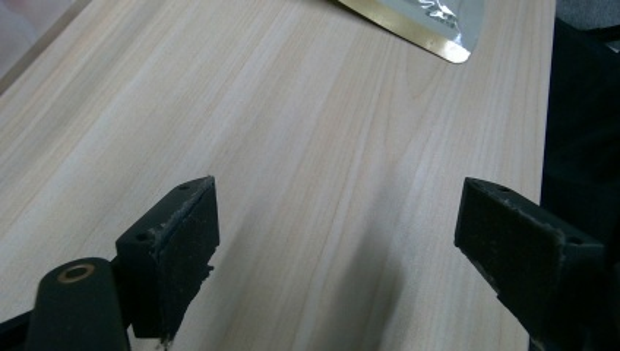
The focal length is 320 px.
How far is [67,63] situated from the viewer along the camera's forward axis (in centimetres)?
13.6

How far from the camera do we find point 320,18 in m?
0.165

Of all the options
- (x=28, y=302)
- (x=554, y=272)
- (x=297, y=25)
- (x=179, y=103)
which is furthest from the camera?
(x=297, y=25)

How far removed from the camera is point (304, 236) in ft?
0.405

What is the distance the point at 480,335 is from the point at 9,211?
178 mm

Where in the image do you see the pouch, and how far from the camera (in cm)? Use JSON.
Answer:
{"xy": [439, 28], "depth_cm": 17.3}

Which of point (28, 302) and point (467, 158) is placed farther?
point (467, 158)

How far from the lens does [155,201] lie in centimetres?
12.1

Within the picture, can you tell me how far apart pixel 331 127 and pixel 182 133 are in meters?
0.064

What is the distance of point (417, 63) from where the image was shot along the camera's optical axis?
16.2cm

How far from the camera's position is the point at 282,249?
0.396ft

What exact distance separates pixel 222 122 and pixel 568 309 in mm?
125

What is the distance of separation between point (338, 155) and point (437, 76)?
71 millimetres

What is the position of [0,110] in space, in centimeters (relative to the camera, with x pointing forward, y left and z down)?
(12.5, 12.3, -2.6)

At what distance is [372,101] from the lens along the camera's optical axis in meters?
0.150

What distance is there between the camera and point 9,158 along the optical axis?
0.390 feet

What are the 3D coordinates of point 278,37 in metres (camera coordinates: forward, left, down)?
(0.157, 0.016, -0.069)

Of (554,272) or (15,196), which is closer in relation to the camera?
(554,272)
